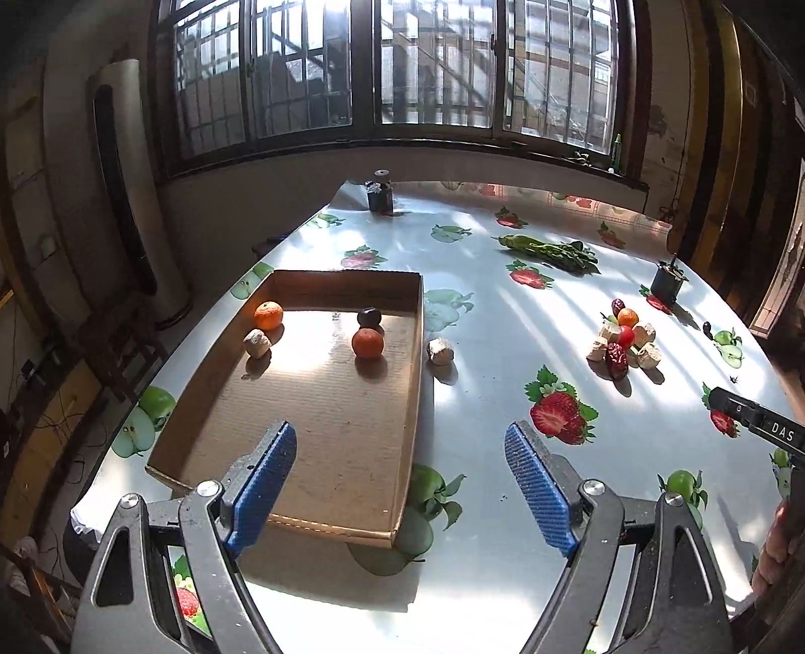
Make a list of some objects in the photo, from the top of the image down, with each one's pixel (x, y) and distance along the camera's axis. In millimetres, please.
1. green leafy vegetable: [573, 257]; 467 mm
2. orange fruit: [268, 315]; 334 mm
3. orange fruit: [627, 317]; 341 mm
4. white mushroom: [611, 332]; 304 mm
5. white mushroom: [644, 333]; 310 mm
6. red tomato: [626, 339]; 309 mm
7. orange fruit: [367, 343]; 301 mm
8. white mushroom: [256, 343]; 299 mm
9. white mushroom: [440, 351]; 299 mm
10. white mushroom: [597, 352]; 297 mm
11. white mushroom: [648, 357]; 286 mm
12. cardboard box: [353, 420]; 256 mm

